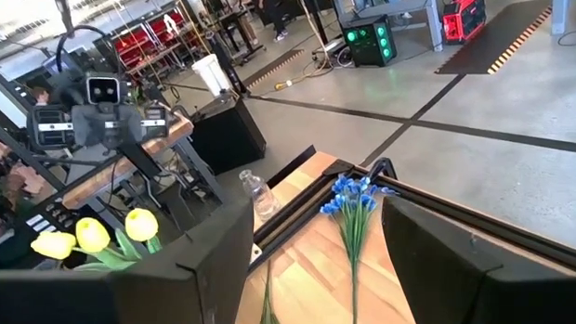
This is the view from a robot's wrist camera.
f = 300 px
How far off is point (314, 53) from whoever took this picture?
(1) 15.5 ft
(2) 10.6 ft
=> 1
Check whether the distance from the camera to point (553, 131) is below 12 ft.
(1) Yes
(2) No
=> 1
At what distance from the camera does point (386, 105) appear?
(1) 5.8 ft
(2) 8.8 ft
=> 2
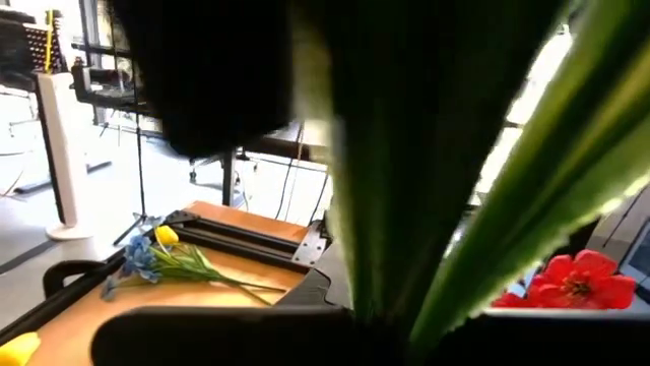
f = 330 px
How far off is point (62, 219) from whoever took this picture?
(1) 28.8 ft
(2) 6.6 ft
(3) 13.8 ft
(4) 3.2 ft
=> 2
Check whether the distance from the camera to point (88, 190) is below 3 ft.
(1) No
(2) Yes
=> 1
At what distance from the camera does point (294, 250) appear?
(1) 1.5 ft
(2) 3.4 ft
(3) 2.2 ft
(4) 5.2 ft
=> 3
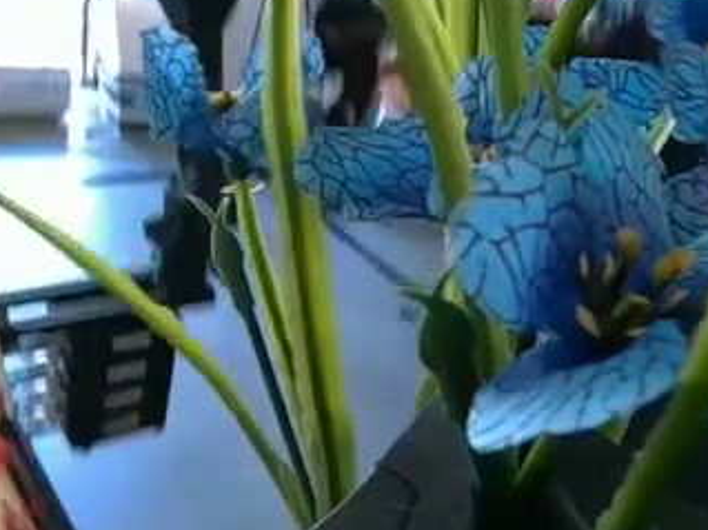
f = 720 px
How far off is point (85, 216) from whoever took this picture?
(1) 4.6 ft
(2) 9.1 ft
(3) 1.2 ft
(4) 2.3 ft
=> 2
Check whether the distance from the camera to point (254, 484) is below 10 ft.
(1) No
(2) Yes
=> 2
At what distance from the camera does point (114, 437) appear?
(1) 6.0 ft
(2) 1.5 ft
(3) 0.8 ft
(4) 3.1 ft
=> 4
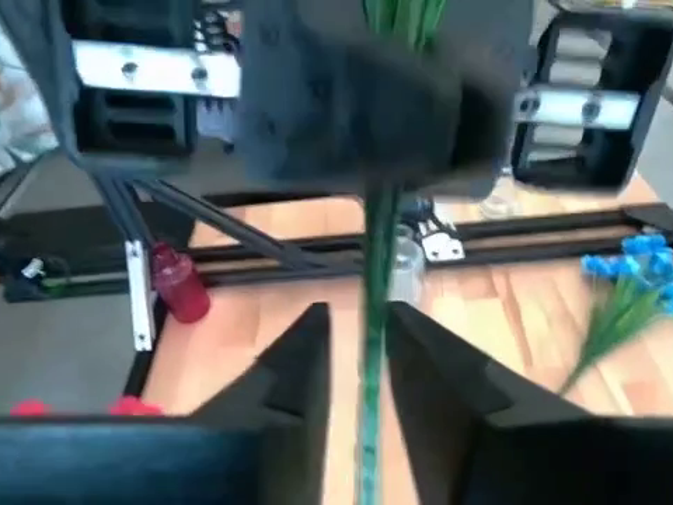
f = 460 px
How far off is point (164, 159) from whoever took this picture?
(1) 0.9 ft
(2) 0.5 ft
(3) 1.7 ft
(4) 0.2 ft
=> 2
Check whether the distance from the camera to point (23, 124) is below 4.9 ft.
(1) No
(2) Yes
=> 1
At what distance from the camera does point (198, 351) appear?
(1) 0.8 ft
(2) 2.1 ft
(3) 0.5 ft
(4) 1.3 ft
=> 2
